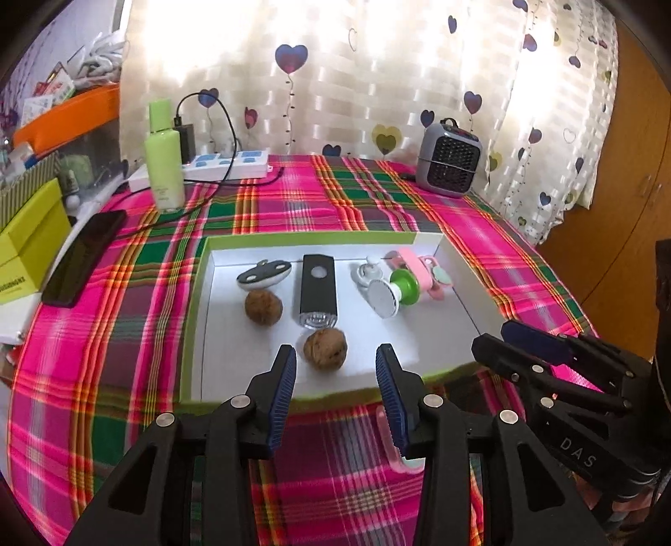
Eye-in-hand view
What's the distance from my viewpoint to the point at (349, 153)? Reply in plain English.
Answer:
Roughly 20.9 inches from the viewpoint.
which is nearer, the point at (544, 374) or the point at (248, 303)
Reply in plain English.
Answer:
the point at (544, 374)
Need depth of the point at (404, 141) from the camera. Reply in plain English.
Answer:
Close to 20.6 inches.
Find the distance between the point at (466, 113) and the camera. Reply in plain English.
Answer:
Approximately 19.9 inches.
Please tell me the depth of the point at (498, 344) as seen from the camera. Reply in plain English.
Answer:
It's about 4.9 inches away.
